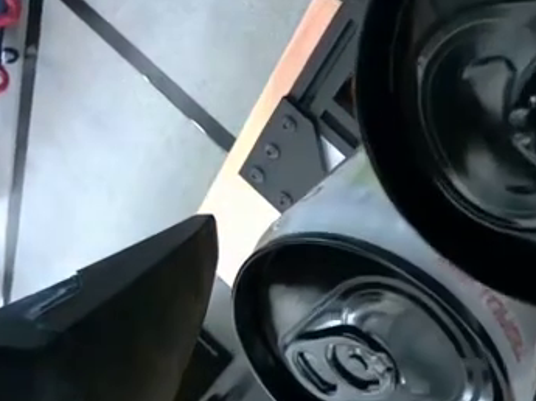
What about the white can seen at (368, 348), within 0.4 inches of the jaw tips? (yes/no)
No
